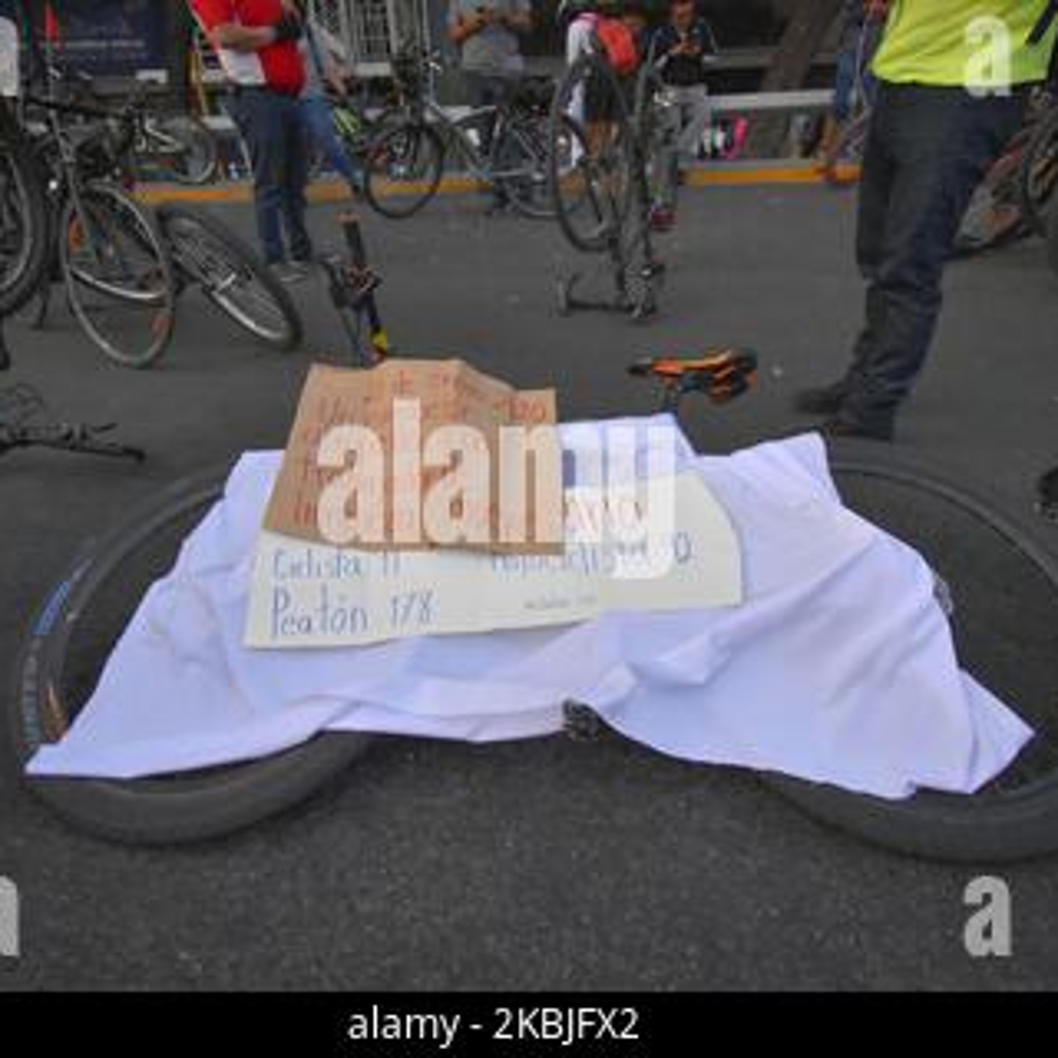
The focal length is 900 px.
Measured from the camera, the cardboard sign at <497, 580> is 1.3m away.
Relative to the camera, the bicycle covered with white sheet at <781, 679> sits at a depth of 1.3m.
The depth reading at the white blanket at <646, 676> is 1.3m.
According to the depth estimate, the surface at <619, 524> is 1.4m from the camera.
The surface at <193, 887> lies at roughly 1.2m from the camera.
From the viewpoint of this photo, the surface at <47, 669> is 1.4m away.
